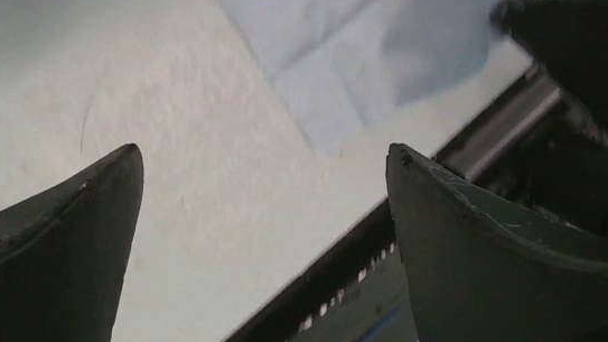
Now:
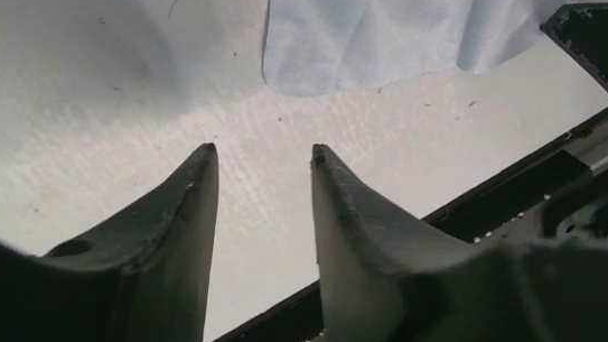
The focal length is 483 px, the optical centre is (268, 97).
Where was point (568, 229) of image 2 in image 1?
hidden
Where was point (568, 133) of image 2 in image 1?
[440, 153]
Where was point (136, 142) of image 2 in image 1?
hidden
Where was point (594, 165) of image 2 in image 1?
[468, 173]
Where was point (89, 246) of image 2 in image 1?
on the gripper
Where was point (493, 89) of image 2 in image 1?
[356, 138]
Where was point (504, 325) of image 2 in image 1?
on the gripper
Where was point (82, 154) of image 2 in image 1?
hidden
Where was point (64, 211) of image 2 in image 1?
hidden
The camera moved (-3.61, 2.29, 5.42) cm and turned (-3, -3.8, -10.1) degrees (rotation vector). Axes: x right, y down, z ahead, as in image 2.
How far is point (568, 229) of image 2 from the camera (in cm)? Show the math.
In image 1: hidden, so can't triangulate
Estimated depth ≈ 28.3 cm
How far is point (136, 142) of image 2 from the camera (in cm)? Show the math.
In image 1: hidden, so can't triangulate
Estimated depth ≈ 16.1 cm
